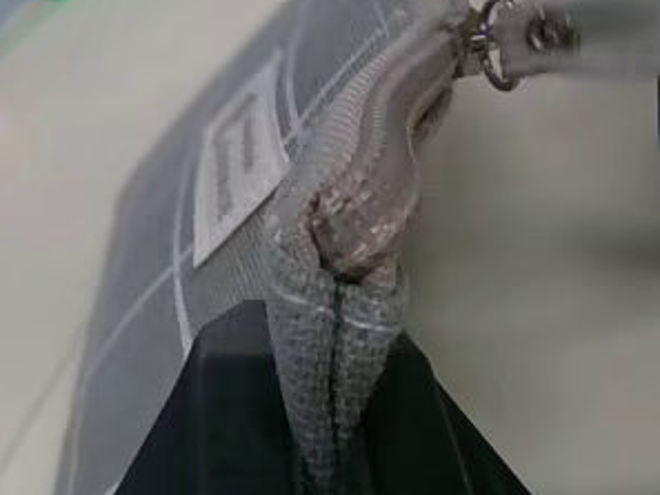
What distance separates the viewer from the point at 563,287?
15.2 centimetres

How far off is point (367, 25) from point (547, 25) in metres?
0.06

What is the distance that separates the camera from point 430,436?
6.7 cm

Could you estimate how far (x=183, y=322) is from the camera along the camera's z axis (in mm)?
154

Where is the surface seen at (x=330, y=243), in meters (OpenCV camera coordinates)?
(0.000, 0.000, 0.067)

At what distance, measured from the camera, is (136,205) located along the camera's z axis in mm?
262

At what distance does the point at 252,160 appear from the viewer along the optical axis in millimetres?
167

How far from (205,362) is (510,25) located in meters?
0.06

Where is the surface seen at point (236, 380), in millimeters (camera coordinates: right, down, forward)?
(-8, 11, 70)

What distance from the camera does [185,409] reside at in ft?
0.22

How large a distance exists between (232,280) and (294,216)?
8.6 cm

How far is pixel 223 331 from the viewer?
0.07 meters

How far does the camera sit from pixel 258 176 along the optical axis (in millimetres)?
161

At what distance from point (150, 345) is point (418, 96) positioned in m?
0.10

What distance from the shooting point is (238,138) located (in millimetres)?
181

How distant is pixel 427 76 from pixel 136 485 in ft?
0.16

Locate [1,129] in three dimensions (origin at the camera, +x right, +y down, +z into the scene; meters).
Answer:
(-0.188, -0.067, 0.482)
